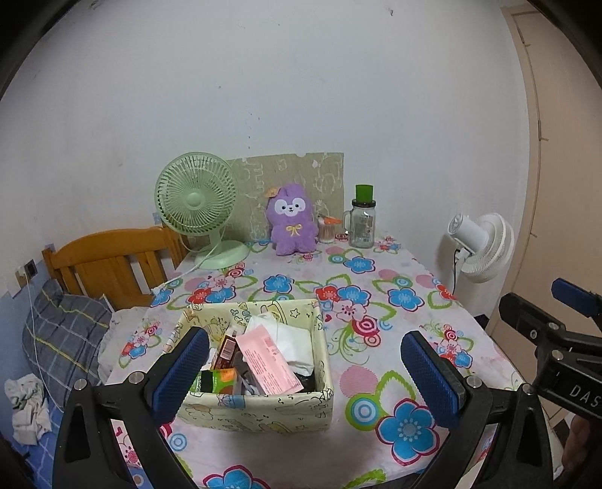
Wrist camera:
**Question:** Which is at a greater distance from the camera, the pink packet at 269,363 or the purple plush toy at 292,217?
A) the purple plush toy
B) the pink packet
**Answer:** A

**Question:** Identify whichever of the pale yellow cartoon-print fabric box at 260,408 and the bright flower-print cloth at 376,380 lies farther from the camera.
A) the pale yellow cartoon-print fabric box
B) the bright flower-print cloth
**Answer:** B

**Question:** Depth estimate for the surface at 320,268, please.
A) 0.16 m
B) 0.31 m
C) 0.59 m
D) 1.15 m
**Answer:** C

